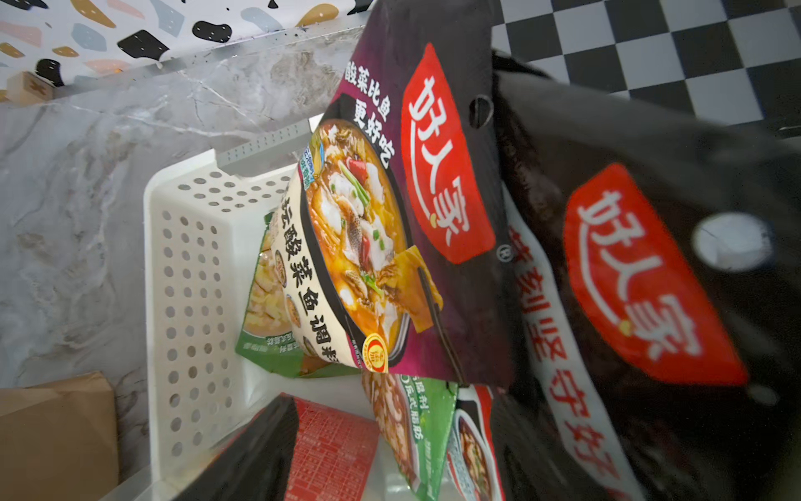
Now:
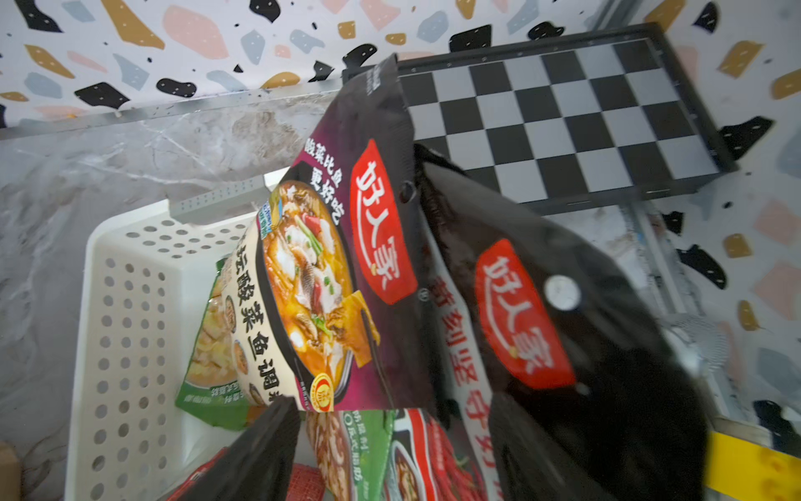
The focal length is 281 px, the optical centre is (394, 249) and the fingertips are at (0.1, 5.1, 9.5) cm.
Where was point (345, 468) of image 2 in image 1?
[404, 425]
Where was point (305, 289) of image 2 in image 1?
[353, 244]
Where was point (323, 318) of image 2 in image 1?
[373, 276]
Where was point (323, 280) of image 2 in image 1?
[372, 234]
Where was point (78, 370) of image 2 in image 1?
[149, 317]
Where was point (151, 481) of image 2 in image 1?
[220, 417]
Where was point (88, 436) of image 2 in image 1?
[163, 376]
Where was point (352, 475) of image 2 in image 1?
[411, 433]
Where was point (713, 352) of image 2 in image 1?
out of view
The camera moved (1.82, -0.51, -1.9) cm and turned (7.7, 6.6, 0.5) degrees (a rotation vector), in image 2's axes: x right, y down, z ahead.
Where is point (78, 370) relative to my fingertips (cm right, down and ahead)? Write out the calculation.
Same point in image 1: (149, 317)
Lens distortion: small
Without the rotation = (149, 317) rotated by (-7.7, -6.6, -0.5) degrees = (72, 373)
Parallax in x = 72 - 78 = -6 px, too small to triangulate
Depth by eye ≈ 19.0 cm
Right of the camera ≈ -21.5 cm
Down from the camera ≈ 7.7 cm
Offset = (right, down, depth) - fingertips = (-21.5, 7.7, 19.0) - (0.1, 5.1, 9.5) = (-21.6, 2.6, 9.5) cm
Would the fingertips close on that exact spot? no
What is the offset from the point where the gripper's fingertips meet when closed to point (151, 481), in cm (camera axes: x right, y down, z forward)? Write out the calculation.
Same point in image 1: (220, 417)
Lens distortion: small, but non-square pixels can throw off triangulation
Depth by eye ≈ 21.5 cm
Right of the camera ≈ -18.7 cm
Down from the camera ≈ 16.6 cm
Offset = (right, down, depth) - fingertips = (-18.7, 16.6, 21.5) - (0.1, 5.1, 9.5) = (-18.8, 11.5, 12.0) cm
Would the fingertips close on that exact spot? no
